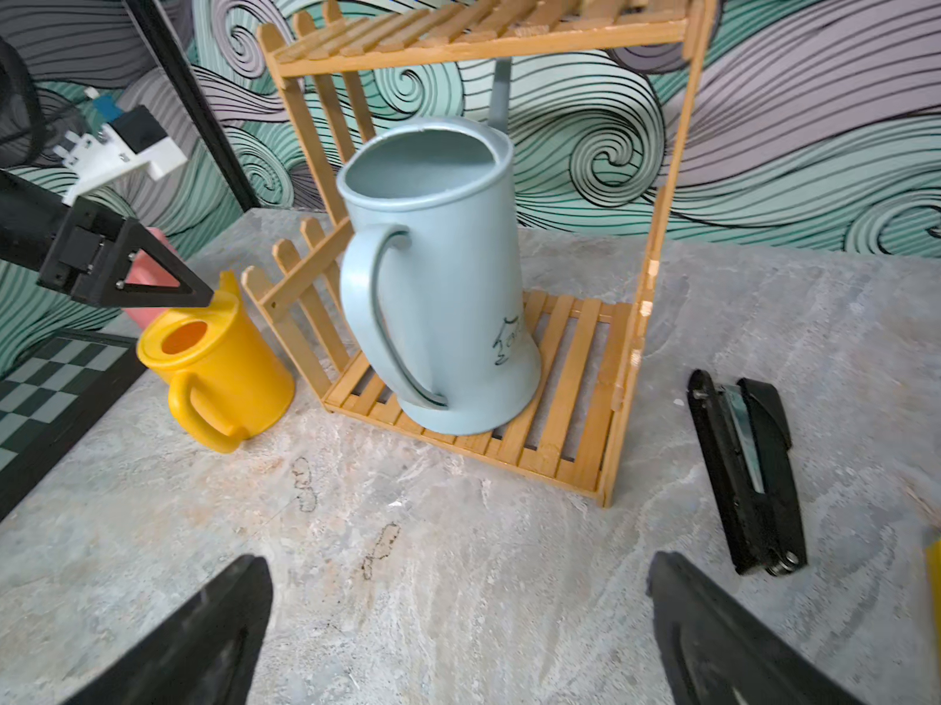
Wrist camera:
Knock the black stapler at (737, 412) into the yellow can at (207, 351): which way does the yellow can at (207, 351) go on camera, right or left?
Answer: left
If the right half of the photo were blacked out, could you still see the yellow can at (207, 351)?
Answer: yes
